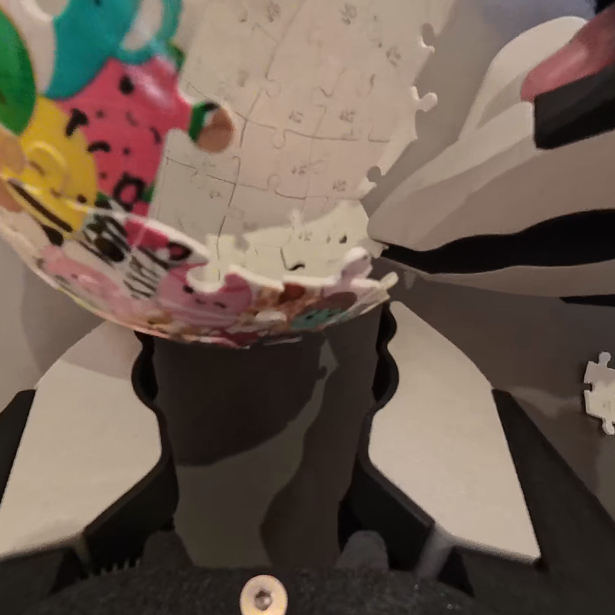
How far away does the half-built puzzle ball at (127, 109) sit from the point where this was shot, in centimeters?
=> 4.7 cm.
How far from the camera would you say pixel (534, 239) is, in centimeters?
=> 11.6 cm.
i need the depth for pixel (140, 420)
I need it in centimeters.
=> 7.5 cm.
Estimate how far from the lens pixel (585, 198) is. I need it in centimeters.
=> 9.4 cm.
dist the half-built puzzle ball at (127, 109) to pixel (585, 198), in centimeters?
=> 9.5 cm.
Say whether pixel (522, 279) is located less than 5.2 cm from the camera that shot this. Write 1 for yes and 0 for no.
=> 0
